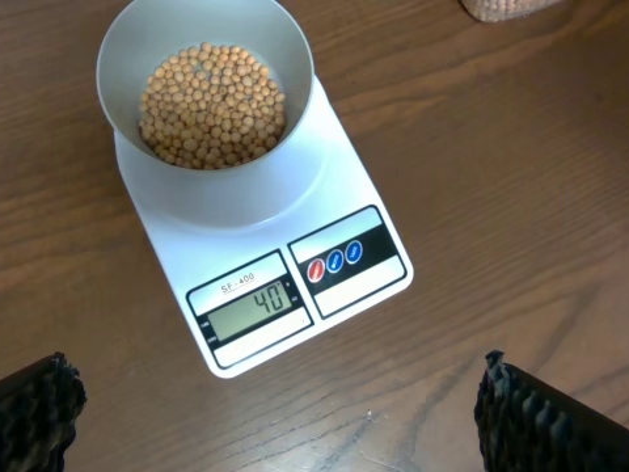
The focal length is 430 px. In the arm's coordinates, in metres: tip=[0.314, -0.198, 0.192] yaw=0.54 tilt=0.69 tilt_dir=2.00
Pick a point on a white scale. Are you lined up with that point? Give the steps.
White scale: at (292, 308)
Where the gripper would land if lowered vertically: (255, 353)
Gap right in the picture: about 0.024 m
Gap up in the picture: about 0.029 m
Picture right, in the arm's axes = (cos(yaw), sin(yaw)) = (cos(0.54), sin(0.54)) = (0.858, 0.514)
Picture up, in the arm's axes = (-sin(yaw), cos(yaw)) = (-0.514, 0.858)
Move = gap right * picture right + gap up * picture up = 0.024 * (0.858, 0.514) + 0.029 * (-0.514, 0.858) = (0.006, 0.037) m
Target = tip + move = (0.314, -0.198) + (0.006, 0.037) = (0.320, -0.161) m
Length of the move = sqrt(0.006^2 + 0.037^2) = 0.037 m
Lined up (within 0.02 m)? 0.037 >= 0.02, so no
